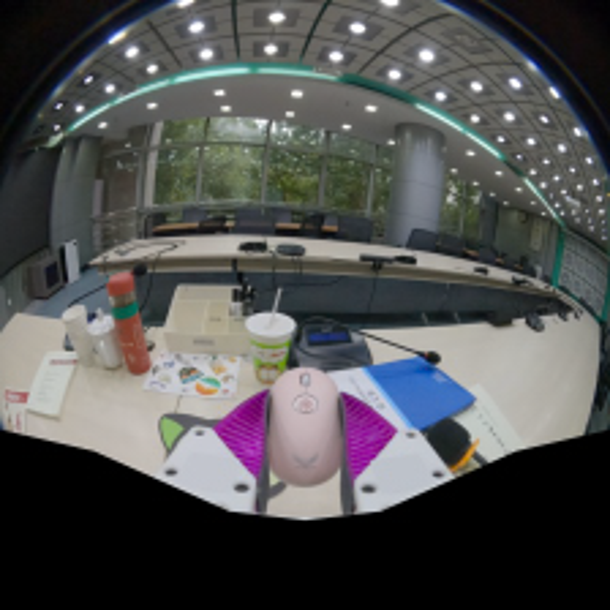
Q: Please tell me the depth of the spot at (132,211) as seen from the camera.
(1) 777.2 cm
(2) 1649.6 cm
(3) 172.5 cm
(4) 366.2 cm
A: 4
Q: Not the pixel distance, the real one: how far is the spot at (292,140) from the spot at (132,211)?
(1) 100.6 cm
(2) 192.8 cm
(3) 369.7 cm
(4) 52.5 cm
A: 3
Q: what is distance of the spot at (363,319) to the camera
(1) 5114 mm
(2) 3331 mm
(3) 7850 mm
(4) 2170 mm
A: 4
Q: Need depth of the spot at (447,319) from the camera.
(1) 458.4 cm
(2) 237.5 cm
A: 2
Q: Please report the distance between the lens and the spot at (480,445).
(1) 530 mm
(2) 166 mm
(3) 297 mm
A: 3
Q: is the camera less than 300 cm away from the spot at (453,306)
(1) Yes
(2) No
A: 1
